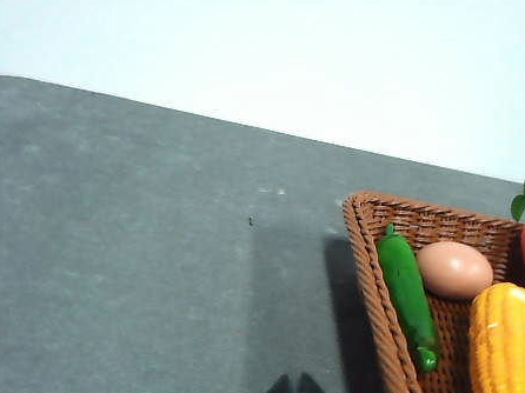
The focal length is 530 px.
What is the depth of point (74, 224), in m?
0.416
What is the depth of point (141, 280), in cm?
37.3
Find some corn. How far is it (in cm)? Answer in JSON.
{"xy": [511, 367], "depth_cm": 28.8}
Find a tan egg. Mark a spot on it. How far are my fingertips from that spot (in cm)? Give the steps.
Where the fingertips would meet: at (300, 389), depth ≈ 12.3 cm
Tan egg: at (454, 271), depth ≈ 39.9 cm
Forward = object depth - fingertip depth = 39.9 - 12.3 = 27.6 cm
Right of the fingertips ≈ 11.7 cm
Down from the fingertips ≈ -2.2 cm
Distance = √(forward² + right² + down²) = √(27.6² + 11.7² + (-2.2)²) = 30.1 cm
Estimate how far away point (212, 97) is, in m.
0.715
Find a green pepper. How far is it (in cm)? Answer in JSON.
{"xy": [407, 297], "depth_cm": 35.8}
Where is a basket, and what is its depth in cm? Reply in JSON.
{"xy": [397, 374], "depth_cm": 24.6}
